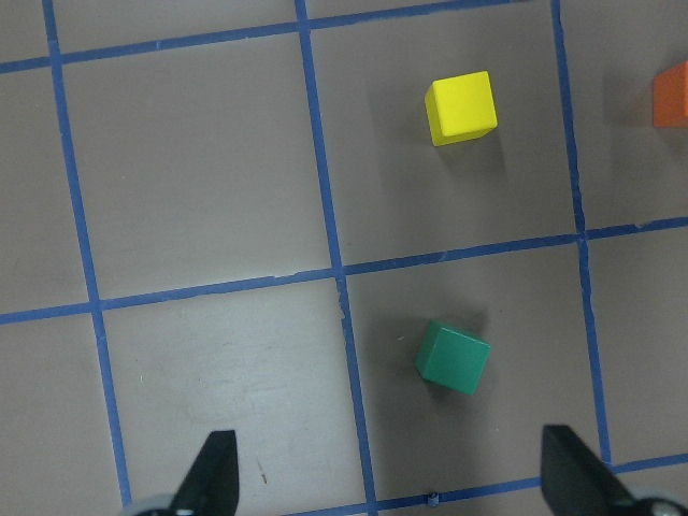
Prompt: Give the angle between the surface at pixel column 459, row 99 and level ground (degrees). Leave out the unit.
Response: 2

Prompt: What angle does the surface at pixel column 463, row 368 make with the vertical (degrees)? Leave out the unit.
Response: 89

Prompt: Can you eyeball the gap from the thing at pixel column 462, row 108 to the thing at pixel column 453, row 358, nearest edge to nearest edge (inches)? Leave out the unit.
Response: 6.4

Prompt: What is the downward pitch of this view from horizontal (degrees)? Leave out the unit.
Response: 88

